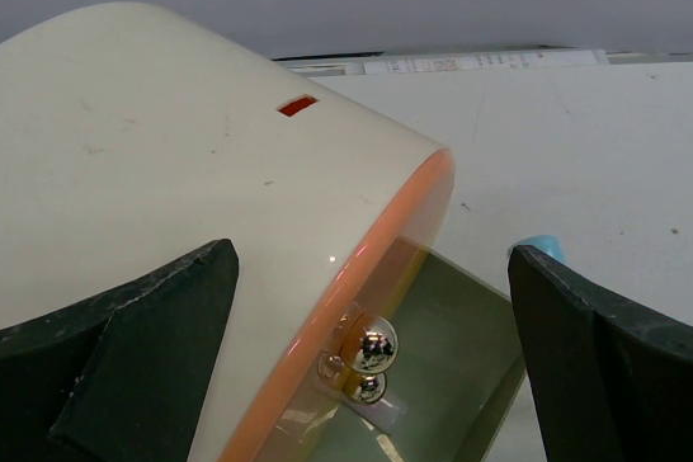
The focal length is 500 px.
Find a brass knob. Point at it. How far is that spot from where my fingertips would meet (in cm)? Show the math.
Where the fingertips would meet: at (370, 255), depth ≈ 14.9 cm
Brass knob: at (366, 390), depth ≈ 24.0 cm
Ahead = object depth − fingertip depth = 24.0 − 14.9 = 9.1 cm
Right of the fingertips ≈ -0.6 cm
Down from the fingertips ≈ 7.6 cm
Distance = √(ahead² + right² + down²) = √(9.1² + (-0.6)² + 7.6²) = 11.9 cm
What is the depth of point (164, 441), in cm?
10.4
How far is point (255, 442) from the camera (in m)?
0.14
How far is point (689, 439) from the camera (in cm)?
6.2
